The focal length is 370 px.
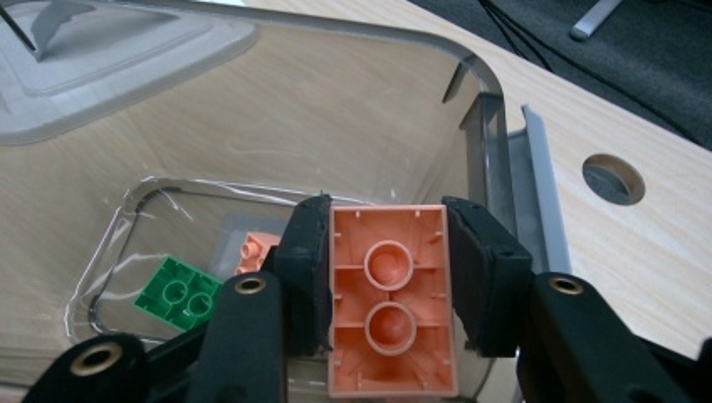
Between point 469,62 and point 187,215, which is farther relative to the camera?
point 187,215

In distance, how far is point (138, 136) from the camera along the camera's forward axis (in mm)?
285

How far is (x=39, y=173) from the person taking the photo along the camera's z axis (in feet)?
0.87

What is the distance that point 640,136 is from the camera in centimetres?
31.8

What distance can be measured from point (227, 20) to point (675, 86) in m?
1.73

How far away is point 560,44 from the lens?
1403 millimetres

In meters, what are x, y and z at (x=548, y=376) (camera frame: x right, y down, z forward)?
(0.034, 0.031, 0.064)

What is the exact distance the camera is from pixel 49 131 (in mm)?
278

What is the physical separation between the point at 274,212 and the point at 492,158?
0.17 metres

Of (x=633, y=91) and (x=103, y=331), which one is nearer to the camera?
(x=103, y=331)

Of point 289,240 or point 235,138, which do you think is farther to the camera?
point 235,138

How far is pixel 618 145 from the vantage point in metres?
0.31

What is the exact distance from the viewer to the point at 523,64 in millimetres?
357

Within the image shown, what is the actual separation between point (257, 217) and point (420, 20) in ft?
0.90

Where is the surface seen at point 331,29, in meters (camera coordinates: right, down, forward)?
(-0.011, -0.079, 0.167)

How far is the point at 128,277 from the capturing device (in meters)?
0.23

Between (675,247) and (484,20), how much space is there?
4.696ft

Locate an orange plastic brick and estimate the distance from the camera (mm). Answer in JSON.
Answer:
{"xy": [390, 306], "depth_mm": 88}
